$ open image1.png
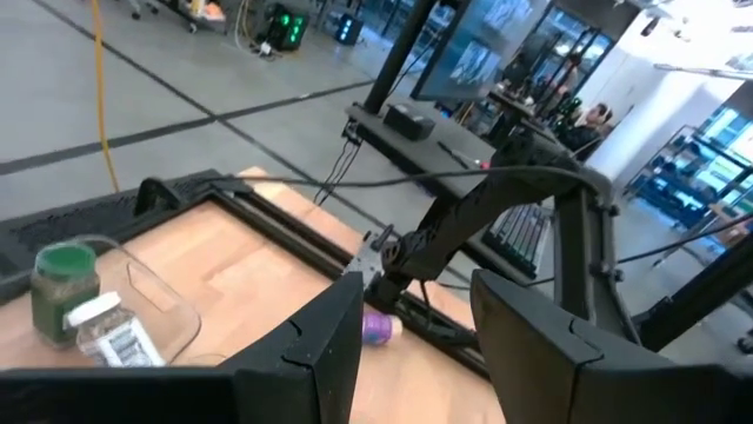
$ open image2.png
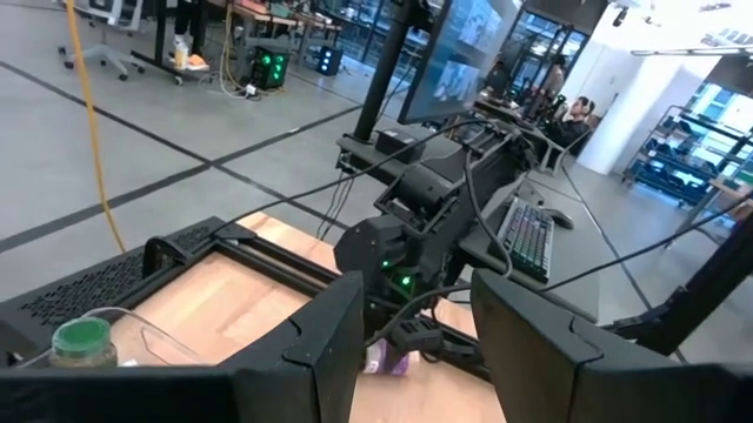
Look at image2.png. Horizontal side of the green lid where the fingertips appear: right
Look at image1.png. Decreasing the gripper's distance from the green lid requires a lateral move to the left.
